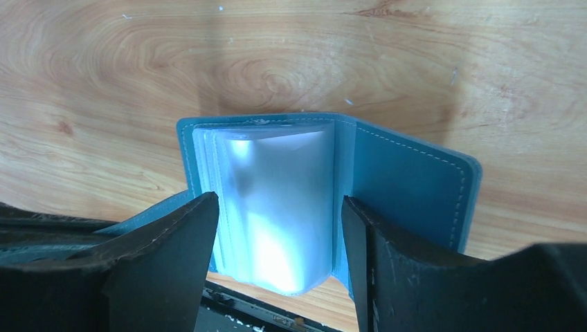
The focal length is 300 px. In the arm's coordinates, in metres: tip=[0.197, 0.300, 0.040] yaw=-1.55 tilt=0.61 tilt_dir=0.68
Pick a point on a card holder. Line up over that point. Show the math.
Card holder: pixel (282, 162)
Spot straight below the gripper: (278, 200)
Gap right in the picture ≈ 0.005 m
Gap up in the picture ≈ 0.023 m
Picture right, in the arm's axes = (cos(yaw), sin(yaw)) = (cos(-1.55), sin(-1.55)) = (0.021, -1.000)
Picture up, in the arm's axes = (-sin(yaw), cos(yaw)) = (1.000, 0.021)
Move = gap right · picture right + gap up · picture up = 0.005 · (0.021, -1.000) + 0.023 · (1.000, 0.021) = (0.023, -0.005) m
New position = tip + move = (0.197, 0.300) + (0.023, -0.005) = (0.220, 0.295) m
Length of the move = √(0.023² + (-0.005)²) = 0.024 m
Lined up before the move (within 0.02 m)? 0.024 ≥ 0.02, so no
